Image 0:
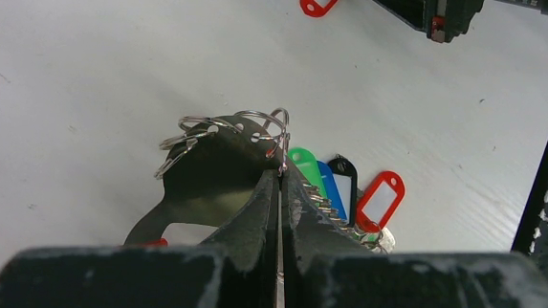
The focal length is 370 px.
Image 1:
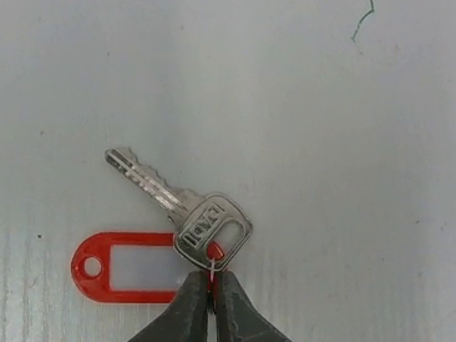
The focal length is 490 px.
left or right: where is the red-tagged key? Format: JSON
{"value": "left"}
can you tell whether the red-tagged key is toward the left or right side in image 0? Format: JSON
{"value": "right"}
